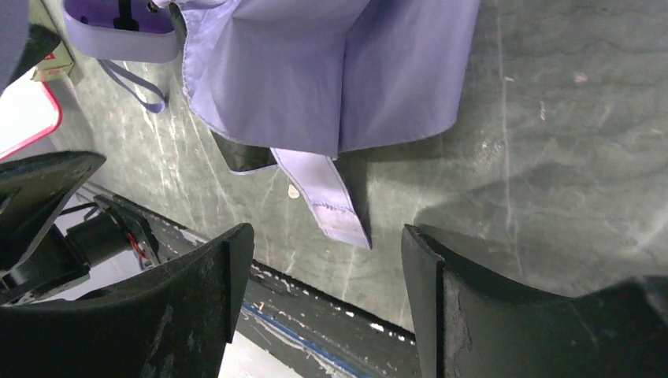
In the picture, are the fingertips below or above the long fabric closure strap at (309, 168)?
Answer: below
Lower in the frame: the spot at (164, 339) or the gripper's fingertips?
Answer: the spot at (164, 339)
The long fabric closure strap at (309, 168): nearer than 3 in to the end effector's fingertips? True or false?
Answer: true
